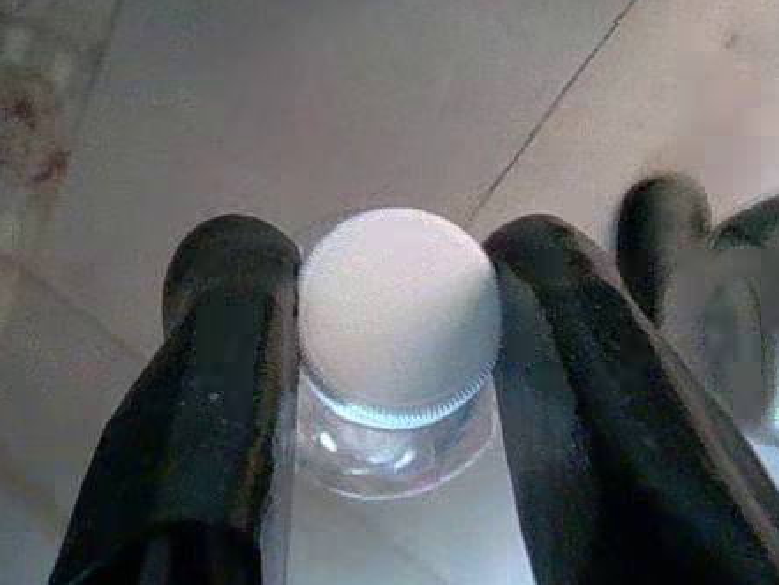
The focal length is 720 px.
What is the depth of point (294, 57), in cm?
63.6
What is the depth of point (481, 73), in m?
0.60
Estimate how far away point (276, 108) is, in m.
0.65
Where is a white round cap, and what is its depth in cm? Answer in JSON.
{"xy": [398, 290], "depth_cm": 9.0}
